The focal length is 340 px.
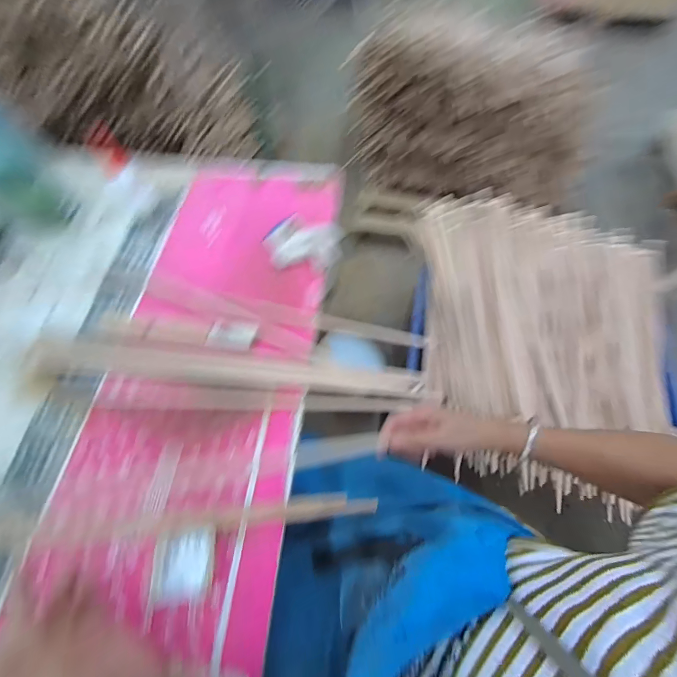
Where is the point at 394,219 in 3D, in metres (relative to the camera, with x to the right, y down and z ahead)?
(0.238, -0.509, 1.432)

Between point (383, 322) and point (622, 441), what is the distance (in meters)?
0.96

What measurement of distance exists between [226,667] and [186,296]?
56.0 cm

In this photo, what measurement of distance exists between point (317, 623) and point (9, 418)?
23.86 inches

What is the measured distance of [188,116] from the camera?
1.19 metres

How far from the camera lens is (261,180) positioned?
0.80m

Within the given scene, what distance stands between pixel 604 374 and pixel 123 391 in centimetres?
101.5

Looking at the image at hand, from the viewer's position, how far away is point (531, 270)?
34.88 inches

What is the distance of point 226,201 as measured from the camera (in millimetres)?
769

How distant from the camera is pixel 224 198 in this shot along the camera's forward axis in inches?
30.43

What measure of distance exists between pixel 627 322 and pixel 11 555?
4.259 feet

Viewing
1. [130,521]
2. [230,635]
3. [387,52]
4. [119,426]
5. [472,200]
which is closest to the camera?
[230,635]

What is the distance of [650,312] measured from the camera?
0.88 meters

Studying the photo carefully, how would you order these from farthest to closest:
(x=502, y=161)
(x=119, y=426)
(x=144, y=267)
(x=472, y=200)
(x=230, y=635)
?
1. (x=502, y=161)
2. (x=472, y=200)
3. (x=144, y=267)
4. (x=119, y=426)
5. (x=230, y=635)

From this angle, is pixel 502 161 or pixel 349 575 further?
pixel 502 161

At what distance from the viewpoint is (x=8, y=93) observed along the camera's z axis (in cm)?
101.6

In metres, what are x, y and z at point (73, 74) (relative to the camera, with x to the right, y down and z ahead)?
(-0.763, -0.759, 0.966)

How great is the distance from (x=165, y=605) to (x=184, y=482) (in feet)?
0.48

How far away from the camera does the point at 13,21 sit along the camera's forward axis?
926 mm

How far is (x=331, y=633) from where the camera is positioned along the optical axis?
0.50 m

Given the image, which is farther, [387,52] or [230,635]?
[387,52]

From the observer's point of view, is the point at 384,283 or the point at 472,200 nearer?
the point at 472,200

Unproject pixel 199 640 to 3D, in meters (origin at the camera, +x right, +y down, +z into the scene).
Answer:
(-0.174, 0.378, 0.421)
